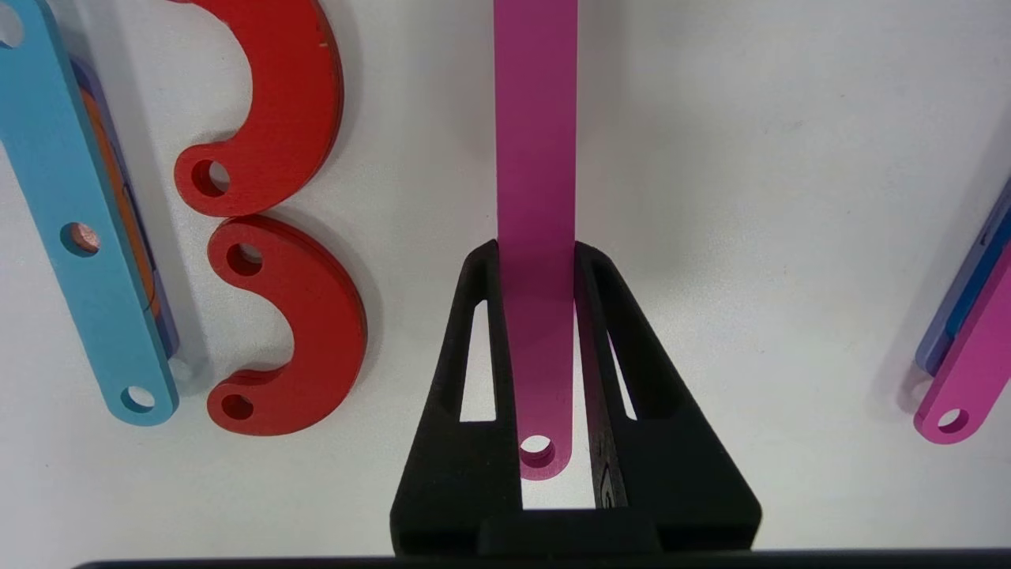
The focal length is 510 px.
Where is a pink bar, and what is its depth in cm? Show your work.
Location: (536, 157)
Endpoints: (497, 240), (574, 240)
Apparent size = 574 - 497 = 77 px
Real size ≈ 1.8 cm
Distance from the camera = focal length · real size / apparent size = 510 · 1.8 / 77 = 11.9 cm
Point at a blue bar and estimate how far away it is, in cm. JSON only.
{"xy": [88, 229], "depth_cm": 13.4}
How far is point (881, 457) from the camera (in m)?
0.18
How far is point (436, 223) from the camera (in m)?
0.14
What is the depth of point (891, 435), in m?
0.18
